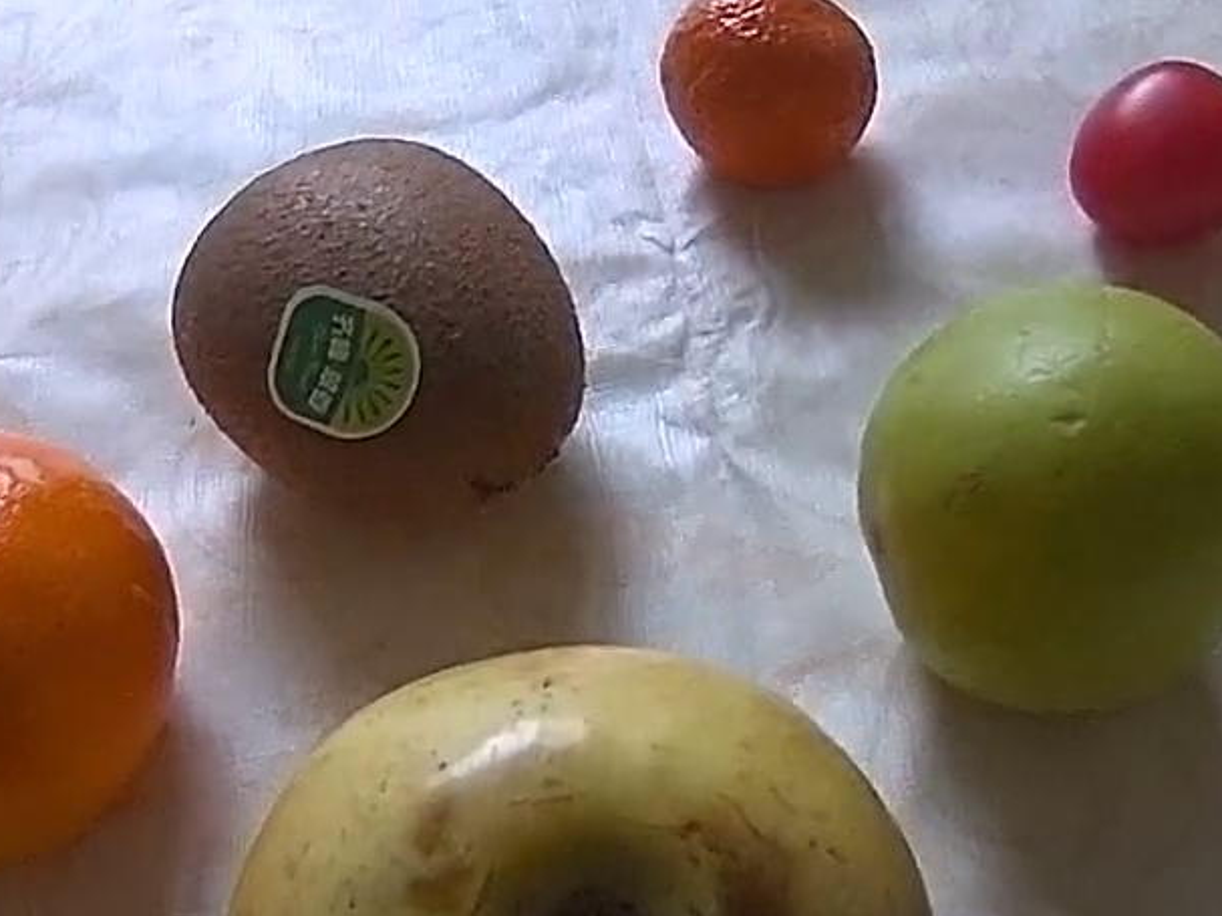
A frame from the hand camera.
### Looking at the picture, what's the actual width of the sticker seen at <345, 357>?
20 millimeters.

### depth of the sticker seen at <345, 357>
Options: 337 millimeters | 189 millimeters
189 millimeters

